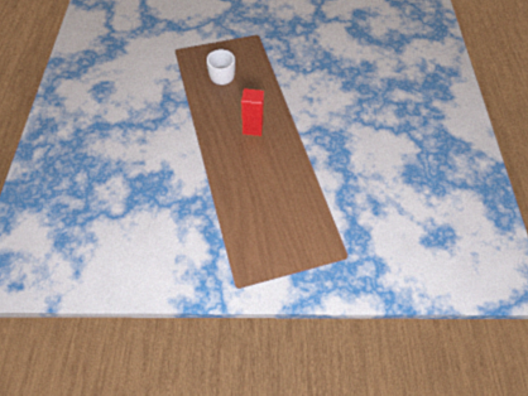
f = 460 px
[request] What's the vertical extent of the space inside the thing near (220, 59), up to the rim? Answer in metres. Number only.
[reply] 0.04
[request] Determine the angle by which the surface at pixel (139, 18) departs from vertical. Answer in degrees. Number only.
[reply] 90
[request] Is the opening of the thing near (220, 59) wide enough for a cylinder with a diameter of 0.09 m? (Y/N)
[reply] N
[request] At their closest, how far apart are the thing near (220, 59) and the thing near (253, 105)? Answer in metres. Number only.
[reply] 0.11
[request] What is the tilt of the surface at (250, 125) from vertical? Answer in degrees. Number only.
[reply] 0
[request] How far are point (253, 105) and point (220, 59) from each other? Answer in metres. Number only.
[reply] 0.21
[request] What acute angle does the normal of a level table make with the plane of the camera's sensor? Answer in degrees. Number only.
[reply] 61
